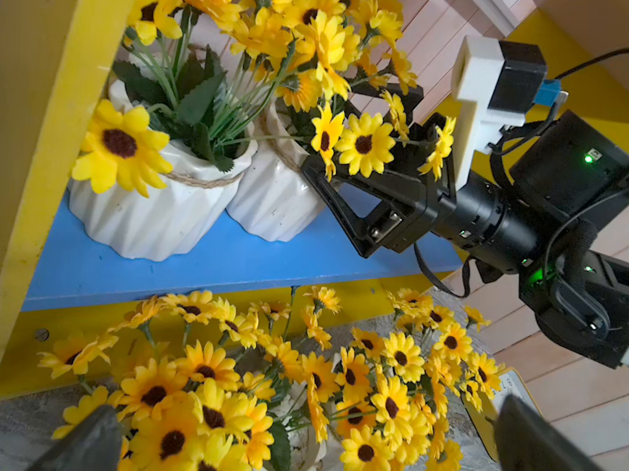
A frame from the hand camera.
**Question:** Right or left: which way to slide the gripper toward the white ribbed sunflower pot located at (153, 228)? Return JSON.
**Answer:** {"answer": "left"}

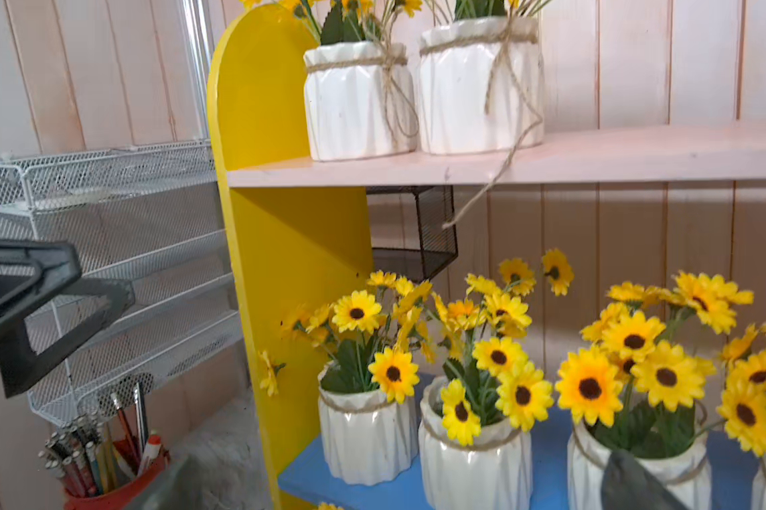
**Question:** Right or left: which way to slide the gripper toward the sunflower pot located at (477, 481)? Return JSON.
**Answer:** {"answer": "right"}

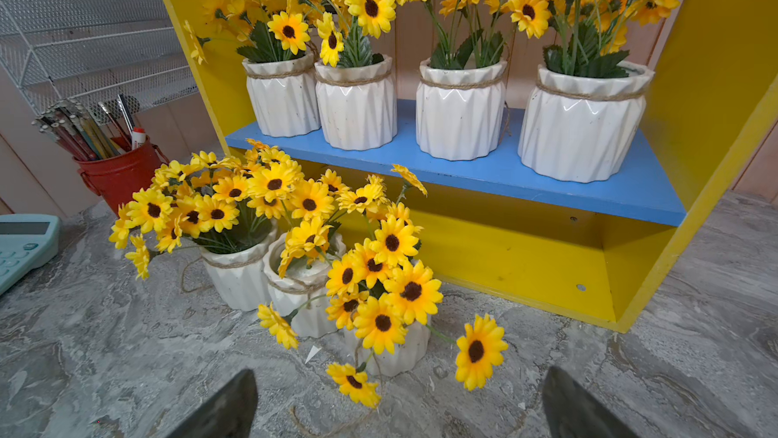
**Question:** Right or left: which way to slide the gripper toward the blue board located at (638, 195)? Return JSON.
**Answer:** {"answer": "right"}

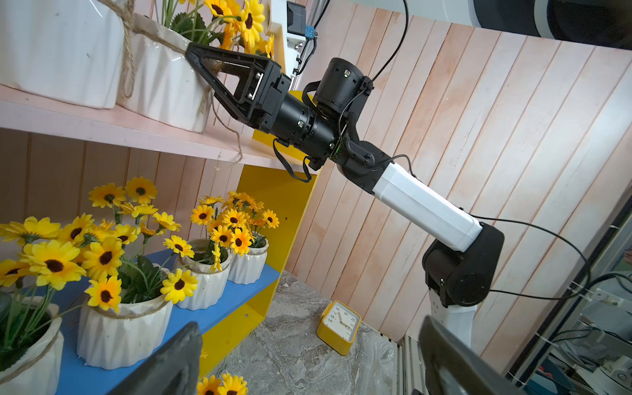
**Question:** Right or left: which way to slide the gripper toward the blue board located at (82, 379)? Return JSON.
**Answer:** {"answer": "left"}

